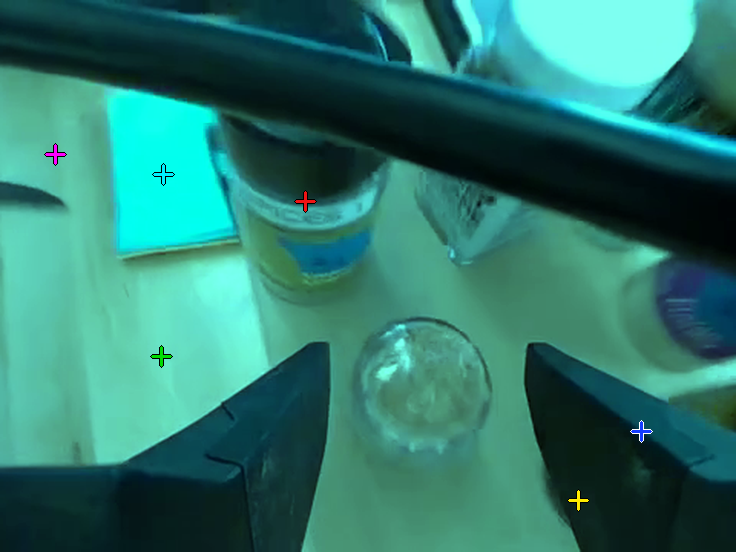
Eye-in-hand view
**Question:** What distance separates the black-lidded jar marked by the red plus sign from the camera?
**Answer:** 0.116 m.

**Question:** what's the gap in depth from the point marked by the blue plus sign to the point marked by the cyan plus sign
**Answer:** 0.286 m.

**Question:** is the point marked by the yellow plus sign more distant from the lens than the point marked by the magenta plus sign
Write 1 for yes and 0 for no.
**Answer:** 0

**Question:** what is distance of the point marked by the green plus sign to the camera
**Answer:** 0.323 m.

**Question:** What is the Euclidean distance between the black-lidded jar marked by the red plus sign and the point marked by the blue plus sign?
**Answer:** 0.082 m.

